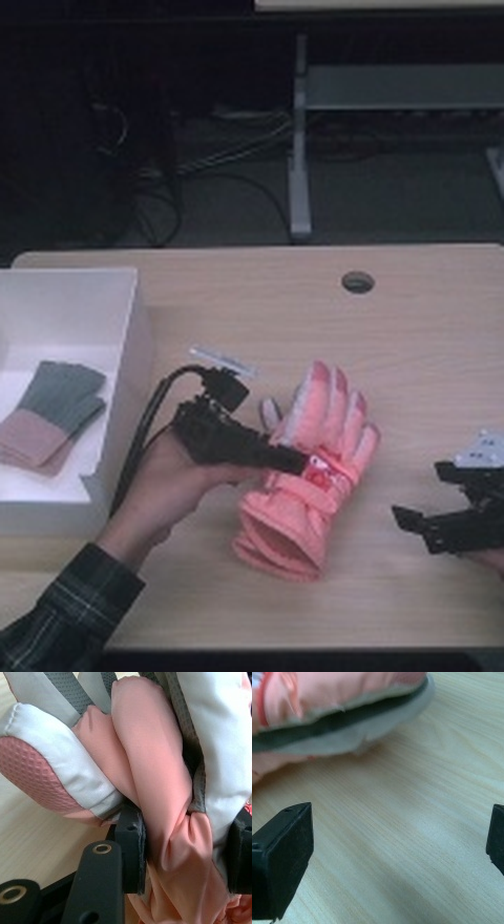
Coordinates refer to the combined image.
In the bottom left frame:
Tell me the distance from the camera to pixel [216, 842]. [cm]
8.0 centimetres.
The bunched glove at pixel [147, 767] is how far from the camera (cm)?
7.7 centimetres.
How far into the scene is pixel [134, 716], counting from the camera (cm)?
7.7 centimetres.
How far away does pixel [181, 813] sit from the point where this was shot (cm)?
7.9 centimetres.
Which of pixel [54, 837] and pixel [181, 770] is the camera farther from?
Pixel [54, 837].
Give me the depth of pixel [92, 815]. [cm]
9.5 centimetres.
